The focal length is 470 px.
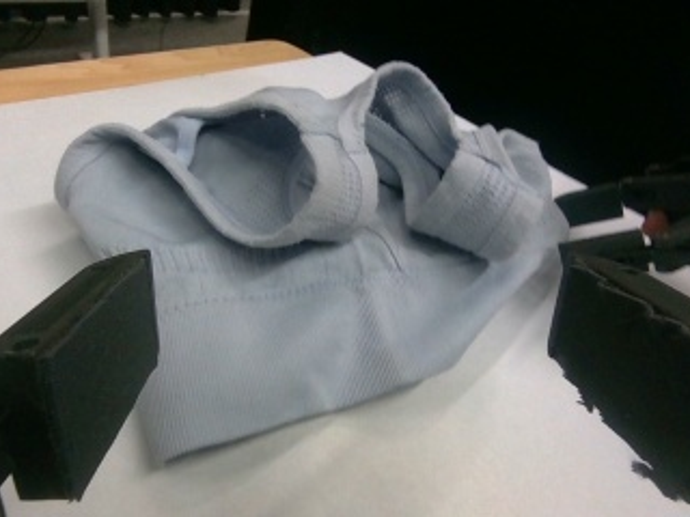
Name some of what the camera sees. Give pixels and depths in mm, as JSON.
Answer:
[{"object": "cloth", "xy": [285, 281], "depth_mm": 218}]

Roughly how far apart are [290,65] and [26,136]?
10.87 inches

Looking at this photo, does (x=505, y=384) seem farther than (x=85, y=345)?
Yes

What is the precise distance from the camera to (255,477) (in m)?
0.18

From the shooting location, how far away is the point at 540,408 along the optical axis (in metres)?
0.24

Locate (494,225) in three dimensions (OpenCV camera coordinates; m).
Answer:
(0.074, -0.017, 0.240)

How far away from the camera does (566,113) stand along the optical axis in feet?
2.41

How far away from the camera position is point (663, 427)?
0.239 feet

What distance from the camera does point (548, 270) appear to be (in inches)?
12.98

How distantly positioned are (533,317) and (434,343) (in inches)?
3.93

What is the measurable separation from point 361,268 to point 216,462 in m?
0.11

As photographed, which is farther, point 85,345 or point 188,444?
point 188,444

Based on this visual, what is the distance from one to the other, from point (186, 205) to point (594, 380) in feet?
0.62

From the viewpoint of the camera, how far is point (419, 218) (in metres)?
0.25

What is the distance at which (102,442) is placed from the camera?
7.2 centimetres

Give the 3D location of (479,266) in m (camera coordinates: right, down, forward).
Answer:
(0.072, 0.004, 0.257)

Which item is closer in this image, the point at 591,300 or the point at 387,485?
the point at 591,300

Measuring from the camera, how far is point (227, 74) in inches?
17.17
